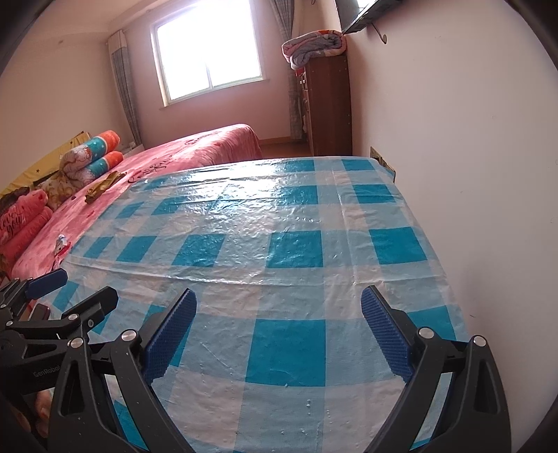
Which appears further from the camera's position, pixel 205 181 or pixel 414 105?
pixel 414 105

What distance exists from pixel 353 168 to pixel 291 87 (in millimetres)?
2289

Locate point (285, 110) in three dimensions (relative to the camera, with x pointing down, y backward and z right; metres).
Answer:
(-1.460, -2.322, 0.058)

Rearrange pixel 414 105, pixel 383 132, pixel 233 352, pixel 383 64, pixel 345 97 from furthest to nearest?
pixel 345 97 → pixel 383 132 → pixel 383 64 → pixel 414 105 → pixel 233 352

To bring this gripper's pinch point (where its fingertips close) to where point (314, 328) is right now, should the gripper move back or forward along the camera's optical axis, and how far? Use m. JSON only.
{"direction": "forward", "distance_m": 0.025}

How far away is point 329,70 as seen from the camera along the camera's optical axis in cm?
115.2

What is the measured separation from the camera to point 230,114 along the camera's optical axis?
237.4 centimetres

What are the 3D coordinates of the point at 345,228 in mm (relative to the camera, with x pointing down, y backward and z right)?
(-3, -242, 74)

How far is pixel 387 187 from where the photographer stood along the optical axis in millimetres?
305

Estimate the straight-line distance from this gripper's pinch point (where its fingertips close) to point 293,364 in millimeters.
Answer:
60

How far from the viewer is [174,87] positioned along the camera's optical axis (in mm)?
2209

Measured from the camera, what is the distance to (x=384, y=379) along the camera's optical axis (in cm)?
11.1

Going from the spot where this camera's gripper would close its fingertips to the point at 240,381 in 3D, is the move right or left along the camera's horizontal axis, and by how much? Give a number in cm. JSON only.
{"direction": "left", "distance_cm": 3.0}

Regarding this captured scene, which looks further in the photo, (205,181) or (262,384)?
(205,181)

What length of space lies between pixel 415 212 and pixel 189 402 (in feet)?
2.615

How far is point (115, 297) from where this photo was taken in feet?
0.393

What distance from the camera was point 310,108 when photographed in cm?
134.8

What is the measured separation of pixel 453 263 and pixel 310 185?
451mm

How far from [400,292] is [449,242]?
454 mm

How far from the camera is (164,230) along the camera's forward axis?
0.939 feet

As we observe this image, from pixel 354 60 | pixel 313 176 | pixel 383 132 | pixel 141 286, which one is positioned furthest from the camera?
pixel 354 60

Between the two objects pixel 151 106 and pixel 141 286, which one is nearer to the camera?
pixel 141 286

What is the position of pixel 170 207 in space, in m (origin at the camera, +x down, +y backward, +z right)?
(-0.040, -0.336, -0.192)

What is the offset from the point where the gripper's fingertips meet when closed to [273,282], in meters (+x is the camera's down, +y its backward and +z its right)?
(0.011, -0.066, -0.008)

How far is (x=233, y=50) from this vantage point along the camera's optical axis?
1901 millimetres

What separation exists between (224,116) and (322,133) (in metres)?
1.562

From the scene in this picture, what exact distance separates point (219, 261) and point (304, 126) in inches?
96.94
